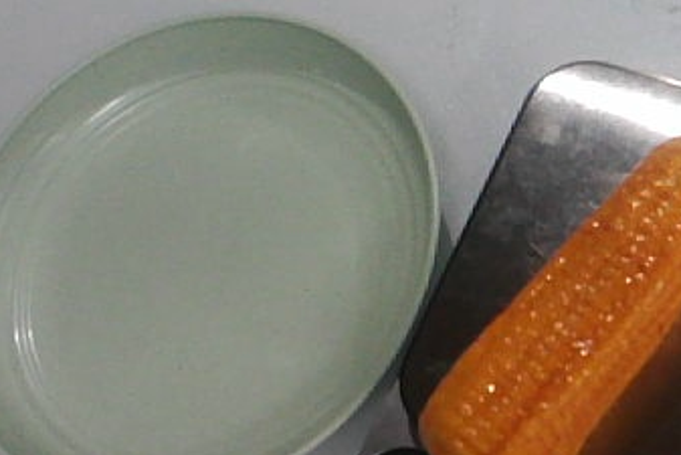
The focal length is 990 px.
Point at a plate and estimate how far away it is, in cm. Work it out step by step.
Position in the image: (199, 241)
Edge pixels: (4, 450), (381, 73)
Size in the image = √((381 - 4)² + (450 - 73)²) = 533 px
True size ≈ 19.4 cm
Depth = focal length · true size / size in the image = 990 · 19.4 / 533 = 36.0 cm
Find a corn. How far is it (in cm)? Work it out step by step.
Position in the image: (508, 423)
Edge pixels: (536, 275), (647, 358)
Size in the image = √((647 - 536)² + (358 - 275)²) = 139 px
True size ≈ 3.9 cm
Depth = focal length · true size / size in the image = 990 · 3.9 / 139 = 27.8 cm
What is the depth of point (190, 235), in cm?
39.3
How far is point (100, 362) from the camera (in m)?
0.382
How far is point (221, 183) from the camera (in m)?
0.399
